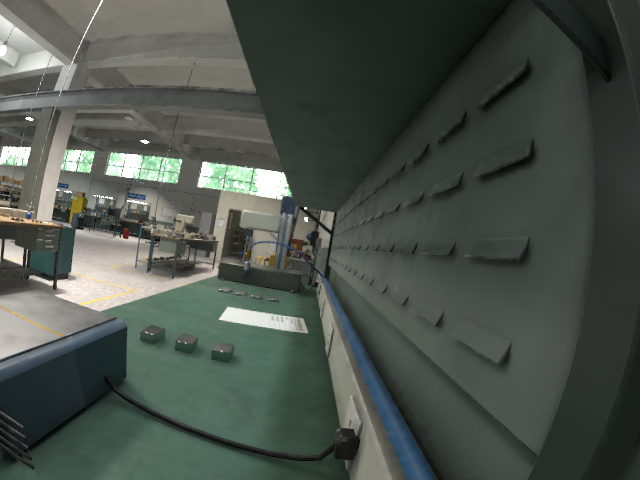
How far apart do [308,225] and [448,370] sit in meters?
12.290

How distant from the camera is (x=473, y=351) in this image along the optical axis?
0.631 feet

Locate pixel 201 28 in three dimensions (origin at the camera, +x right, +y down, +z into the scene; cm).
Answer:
(-264.2, -471.5, 581.6)

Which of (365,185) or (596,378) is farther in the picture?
(365,185)

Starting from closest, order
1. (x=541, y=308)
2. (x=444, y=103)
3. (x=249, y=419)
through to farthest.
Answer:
(x=541, y=308) → (x=444, y=103) → (x=249, y=419)

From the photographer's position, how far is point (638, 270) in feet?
0.223

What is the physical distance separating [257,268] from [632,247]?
186.5 centimetres

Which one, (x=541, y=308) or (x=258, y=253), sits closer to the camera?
(x=541, y=308)

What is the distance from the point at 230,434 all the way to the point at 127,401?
0.163m

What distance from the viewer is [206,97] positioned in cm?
569.1

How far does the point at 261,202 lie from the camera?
12439 mm

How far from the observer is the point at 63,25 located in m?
4.841

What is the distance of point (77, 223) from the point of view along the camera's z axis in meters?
13.041

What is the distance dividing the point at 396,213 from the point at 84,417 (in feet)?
1.776

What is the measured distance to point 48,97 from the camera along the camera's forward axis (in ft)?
18.224

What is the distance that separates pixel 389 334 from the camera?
1.656ft

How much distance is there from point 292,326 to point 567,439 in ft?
3.436

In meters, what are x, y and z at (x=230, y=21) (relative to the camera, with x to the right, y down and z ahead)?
(-1.883, -4.596, 5.559)

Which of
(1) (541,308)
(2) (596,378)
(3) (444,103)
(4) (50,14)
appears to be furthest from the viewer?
(4) (50,14)

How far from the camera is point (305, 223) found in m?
12.479

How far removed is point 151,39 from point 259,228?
729.5 centimetres

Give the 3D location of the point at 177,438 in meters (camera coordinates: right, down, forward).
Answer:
(-0.189, 0.264, 0.345)
